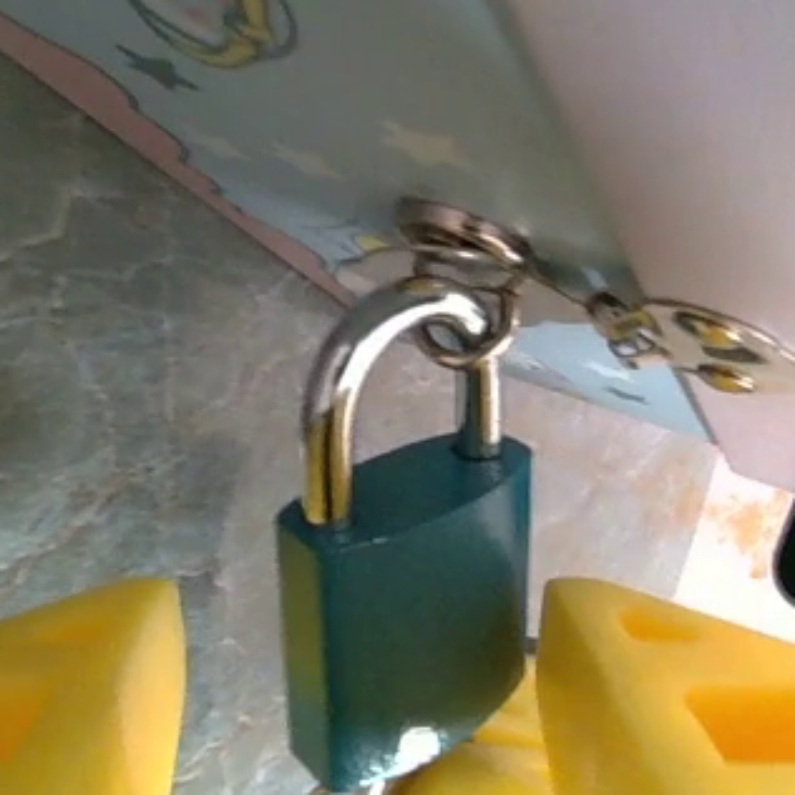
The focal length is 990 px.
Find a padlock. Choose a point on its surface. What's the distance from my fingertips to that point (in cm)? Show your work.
Where the fingertips would meet: pixel (360, 625), depth ≈ 9.4 cm
Padlock: pixel (401, 552), depth ≈ 8.3 cm
Ahead = object depth - fingertip depth = 8.3 - 9.4 = -1.1 cm
Right of the fingertips ≈ 0.3 cm
Down from the fingertips ≈ -1.0 cm
Straight-line distance = √(ahead² + right² + down²) = √((-1.1)² + 0.3² + (-1.0)²) = 1.5 cm
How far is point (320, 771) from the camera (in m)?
0.084
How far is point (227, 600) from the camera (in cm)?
15.0
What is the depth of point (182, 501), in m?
0.133
